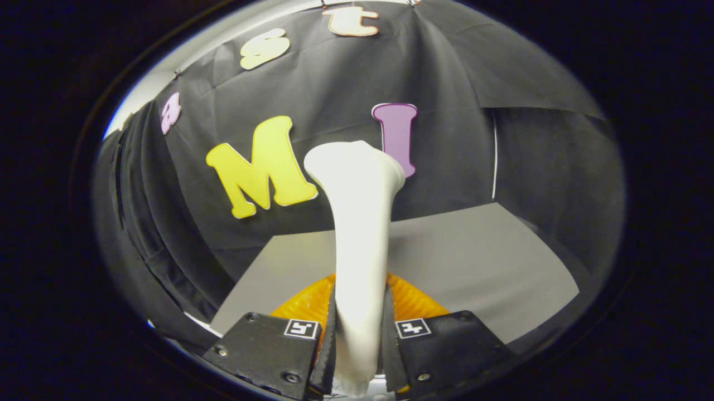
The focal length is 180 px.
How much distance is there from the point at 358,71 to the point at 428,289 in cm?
58.8

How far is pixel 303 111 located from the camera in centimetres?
42.2

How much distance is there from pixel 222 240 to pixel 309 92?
0.71 meters

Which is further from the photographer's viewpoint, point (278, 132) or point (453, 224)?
point (278, 132)

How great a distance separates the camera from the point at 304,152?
1.564 feet

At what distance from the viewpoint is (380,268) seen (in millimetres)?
114

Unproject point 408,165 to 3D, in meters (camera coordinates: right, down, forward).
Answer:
(0.143, -0.134, 0.530)

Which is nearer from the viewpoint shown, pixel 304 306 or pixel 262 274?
pixel 304 306

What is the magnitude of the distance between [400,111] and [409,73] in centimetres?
15.6

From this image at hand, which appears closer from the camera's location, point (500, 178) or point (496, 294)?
point (496, 294)

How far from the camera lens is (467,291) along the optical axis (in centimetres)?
15.5

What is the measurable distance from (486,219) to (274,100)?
0.63m

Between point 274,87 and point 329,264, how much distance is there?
22.19 inches

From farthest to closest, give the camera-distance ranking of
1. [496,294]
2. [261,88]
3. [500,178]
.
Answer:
[500,178]
[261,88]
[496,294]

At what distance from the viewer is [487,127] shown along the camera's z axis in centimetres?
40.9

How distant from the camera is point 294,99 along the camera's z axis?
0.40m

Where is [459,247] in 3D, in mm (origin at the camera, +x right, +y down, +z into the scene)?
(145, 76, 232)

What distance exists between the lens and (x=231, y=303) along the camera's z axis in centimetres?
18.6

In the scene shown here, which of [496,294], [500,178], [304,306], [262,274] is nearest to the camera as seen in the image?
[304,306]

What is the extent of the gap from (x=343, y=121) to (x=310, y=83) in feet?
0.57

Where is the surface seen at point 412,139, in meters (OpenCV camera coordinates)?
(0.150, -0.218, 0.491)

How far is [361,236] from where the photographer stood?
0.397ft

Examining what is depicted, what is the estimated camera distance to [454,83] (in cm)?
35.8
